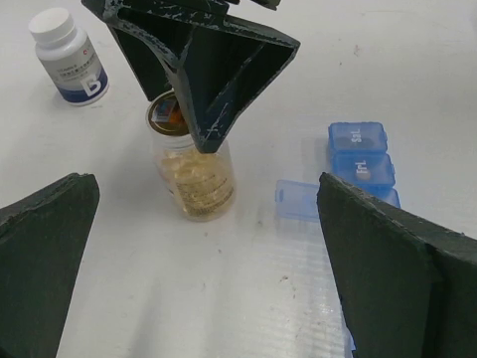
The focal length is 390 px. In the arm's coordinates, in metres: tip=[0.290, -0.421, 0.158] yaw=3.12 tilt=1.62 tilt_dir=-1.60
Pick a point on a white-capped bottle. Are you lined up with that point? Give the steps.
White-capped bottle: pixel (70, 63)
Going straight down, the gripper lands at: (244, 305)
Offset right in the image ≈ -0.141 m
Offset up in the image ≈ 0.200 m
Image right, in the arm's axes = (cos(yaw), sin(yaw)) = (cos(3.12), sin(3.12)) = (-1.000, 0.022)
Image up, in the arm's axes = (-sin(yaw), cos(yaw)) = (-0.022, -1.000)
Move = offset right × image right + offset up × image up = -0.141 × (-1.000, 0.022) + 0.200 × (-0.022, -1.000) = (0.137, -0.203) m
Goal = tip + move = (0.290, -0.421) + (0.137, -0.203) = (0.427, -0.624) m
Distance to move = √(0.137² + (-0.203)²) = 0.245 m
Lined up (within 0.02 m)? 0.245 ≥ 0.02, so no
